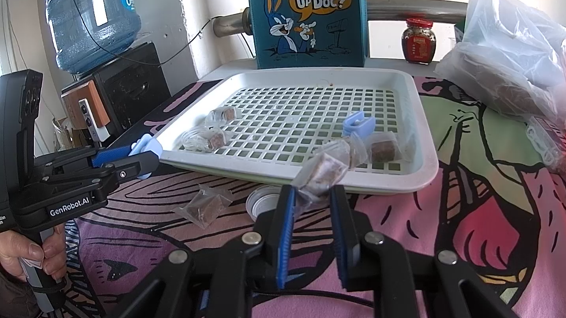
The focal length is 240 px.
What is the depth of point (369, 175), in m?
0.18
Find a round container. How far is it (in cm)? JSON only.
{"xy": [264, 199], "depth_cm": 20.7}
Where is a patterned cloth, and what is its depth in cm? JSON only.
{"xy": [494, 206], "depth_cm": 16.3}
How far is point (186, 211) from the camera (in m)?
0.18
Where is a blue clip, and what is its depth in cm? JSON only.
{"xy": [358, 124], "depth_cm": 24.9}
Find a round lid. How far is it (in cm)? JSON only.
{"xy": [415, 21], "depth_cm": 46.7}
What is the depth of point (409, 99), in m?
0.28
